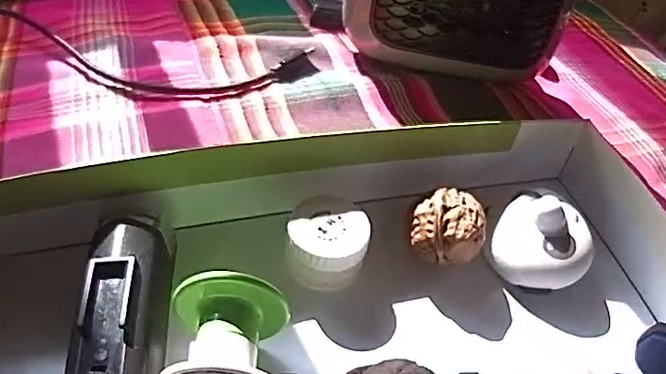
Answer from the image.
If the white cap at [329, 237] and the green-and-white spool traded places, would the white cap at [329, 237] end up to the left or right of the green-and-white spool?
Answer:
left
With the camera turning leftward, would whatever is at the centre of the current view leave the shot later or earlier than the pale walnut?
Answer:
later
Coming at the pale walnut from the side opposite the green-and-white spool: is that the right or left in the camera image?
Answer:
right
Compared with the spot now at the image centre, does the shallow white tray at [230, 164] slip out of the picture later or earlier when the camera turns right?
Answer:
earlier
